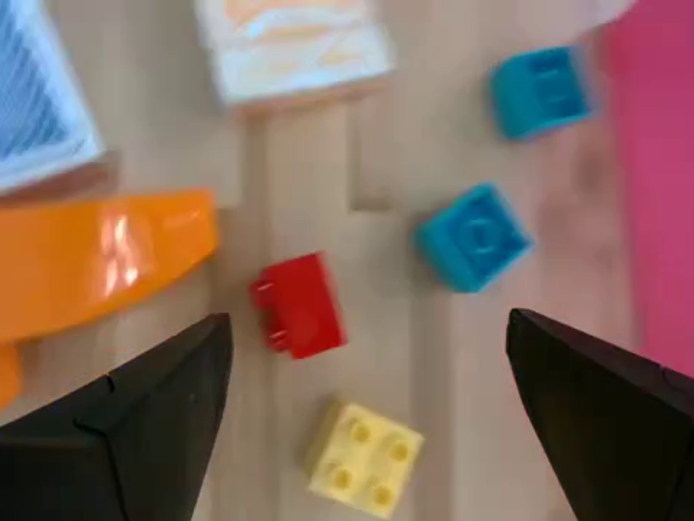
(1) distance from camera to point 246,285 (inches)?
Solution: It's roughly 7.2 inches from the lens.
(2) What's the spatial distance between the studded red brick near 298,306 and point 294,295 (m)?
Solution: Close to 0.004 metres.
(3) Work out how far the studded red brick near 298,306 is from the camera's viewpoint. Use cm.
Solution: 15.9 centimetres or so.
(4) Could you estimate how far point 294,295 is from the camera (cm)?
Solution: The camera is 15.9 centimetres from point 294,295.
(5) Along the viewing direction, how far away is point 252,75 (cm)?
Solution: That's 16.7 centimetres.
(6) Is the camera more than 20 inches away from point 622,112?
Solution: no
